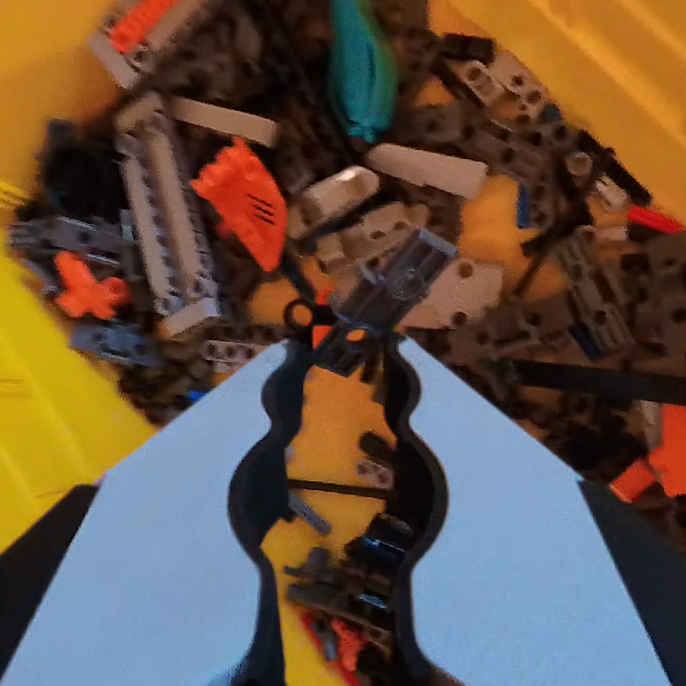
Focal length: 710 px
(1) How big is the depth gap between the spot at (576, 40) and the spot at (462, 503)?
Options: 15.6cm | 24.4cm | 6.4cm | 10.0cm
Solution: 10.0cm
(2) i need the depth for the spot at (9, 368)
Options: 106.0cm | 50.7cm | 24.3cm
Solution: 24.3cm
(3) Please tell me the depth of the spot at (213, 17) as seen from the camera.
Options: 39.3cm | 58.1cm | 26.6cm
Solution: 26.6cm
